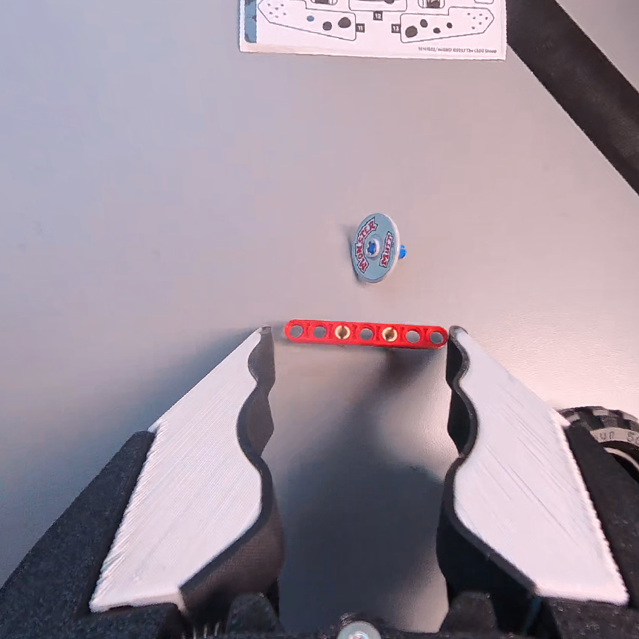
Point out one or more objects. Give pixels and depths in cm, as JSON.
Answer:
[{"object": "blue pin", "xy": [375, 247], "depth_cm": 15.3}]

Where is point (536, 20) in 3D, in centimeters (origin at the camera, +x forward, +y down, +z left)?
(18.8, -12.3, -9.3)

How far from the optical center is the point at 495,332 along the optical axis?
155 millimetres

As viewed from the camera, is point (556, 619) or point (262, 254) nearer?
point (556, 619)

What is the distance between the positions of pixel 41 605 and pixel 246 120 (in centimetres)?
16.6

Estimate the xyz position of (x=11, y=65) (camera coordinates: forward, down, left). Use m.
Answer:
(0.186, -0.091, 0.112)

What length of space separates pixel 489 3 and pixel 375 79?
58 millimetres

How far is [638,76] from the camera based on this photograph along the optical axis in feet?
0.59

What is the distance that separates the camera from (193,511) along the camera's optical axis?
2.84 inches

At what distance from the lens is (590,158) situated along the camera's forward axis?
6.75 inches

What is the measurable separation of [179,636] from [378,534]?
9.6 cm

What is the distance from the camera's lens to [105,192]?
17.3 centimetres

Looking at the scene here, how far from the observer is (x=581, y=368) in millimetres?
150

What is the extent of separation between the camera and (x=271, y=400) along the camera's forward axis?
0.15 metres

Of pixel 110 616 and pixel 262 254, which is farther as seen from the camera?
pixel 262 254

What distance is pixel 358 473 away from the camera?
0.471 feet

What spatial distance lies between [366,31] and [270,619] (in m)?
0.20
